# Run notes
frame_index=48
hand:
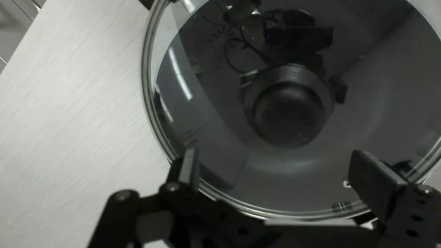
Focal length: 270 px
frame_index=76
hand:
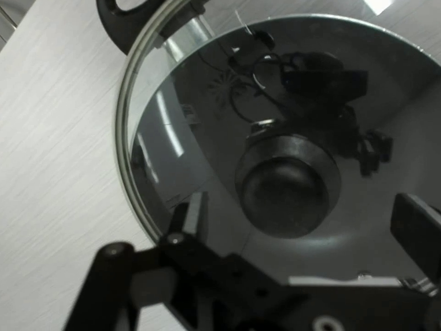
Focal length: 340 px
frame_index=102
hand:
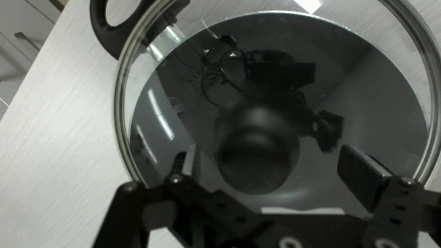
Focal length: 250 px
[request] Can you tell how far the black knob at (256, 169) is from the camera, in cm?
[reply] 16cm
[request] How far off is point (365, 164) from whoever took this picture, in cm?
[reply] 13cm
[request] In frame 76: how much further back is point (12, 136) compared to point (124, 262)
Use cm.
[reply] 32cm
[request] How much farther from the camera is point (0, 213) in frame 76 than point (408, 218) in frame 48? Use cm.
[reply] 39cm
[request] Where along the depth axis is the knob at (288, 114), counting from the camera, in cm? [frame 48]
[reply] 18cm
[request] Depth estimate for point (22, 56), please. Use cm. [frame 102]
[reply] 82cm
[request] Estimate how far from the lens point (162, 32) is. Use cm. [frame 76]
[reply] 21cm
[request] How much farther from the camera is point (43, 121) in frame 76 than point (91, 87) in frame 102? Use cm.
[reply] 5cm
